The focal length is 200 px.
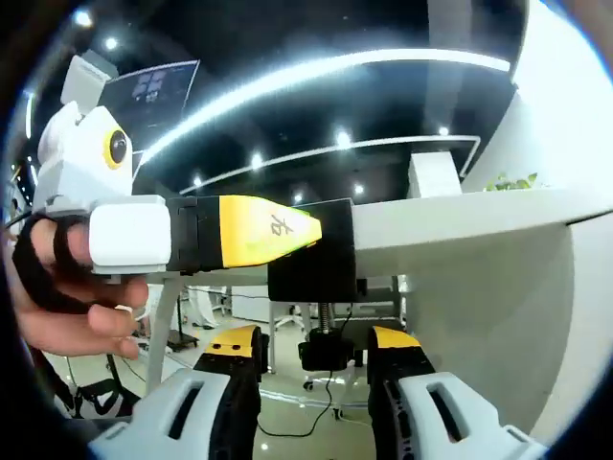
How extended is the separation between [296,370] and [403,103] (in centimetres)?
343.3

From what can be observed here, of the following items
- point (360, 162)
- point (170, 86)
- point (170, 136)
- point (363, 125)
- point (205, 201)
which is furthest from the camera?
point (360, 162)

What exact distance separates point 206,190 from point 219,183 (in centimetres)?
52.4

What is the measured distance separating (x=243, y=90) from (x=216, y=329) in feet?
9.373

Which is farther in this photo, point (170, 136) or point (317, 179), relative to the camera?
point (317, 179)

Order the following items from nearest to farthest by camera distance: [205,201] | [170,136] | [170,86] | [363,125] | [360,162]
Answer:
[205,201] < [170,86] < [170,136] < [363,125] < [360,162]

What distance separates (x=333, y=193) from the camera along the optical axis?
4.822m

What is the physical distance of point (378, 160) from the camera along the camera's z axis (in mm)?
3583

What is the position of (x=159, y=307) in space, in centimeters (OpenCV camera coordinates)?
(-48.8, 23.7, 45.6)

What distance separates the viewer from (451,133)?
2735 millimetres

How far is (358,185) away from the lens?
448.4cm

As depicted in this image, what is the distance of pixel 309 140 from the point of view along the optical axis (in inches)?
126.49

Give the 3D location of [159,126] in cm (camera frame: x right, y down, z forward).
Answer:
(-246.5, -165.0, 213.5)

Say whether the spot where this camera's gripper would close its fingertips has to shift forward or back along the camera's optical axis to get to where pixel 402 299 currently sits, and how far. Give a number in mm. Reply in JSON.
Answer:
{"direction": "forward", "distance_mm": 1012}

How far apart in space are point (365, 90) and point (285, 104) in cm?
113.6

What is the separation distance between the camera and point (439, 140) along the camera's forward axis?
9.208ft

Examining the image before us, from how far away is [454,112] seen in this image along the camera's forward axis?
7.477ft

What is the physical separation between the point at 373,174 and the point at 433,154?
1428 mm

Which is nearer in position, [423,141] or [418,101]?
[418,101]

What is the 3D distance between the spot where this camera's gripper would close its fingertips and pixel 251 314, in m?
3.195

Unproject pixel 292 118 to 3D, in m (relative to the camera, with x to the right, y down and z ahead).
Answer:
(-0.362, -1.712, 2.726)

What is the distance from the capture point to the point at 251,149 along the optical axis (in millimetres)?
3320

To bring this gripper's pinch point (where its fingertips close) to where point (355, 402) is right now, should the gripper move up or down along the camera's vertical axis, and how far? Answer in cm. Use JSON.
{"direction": "down", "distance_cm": 81.6}

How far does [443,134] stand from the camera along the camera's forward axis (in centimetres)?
266.5

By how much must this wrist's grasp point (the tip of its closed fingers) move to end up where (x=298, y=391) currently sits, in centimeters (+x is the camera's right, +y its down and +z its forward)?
(-11.9, 89.7, 79.4)

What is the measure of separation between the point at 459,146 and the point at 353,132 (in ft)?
6.808
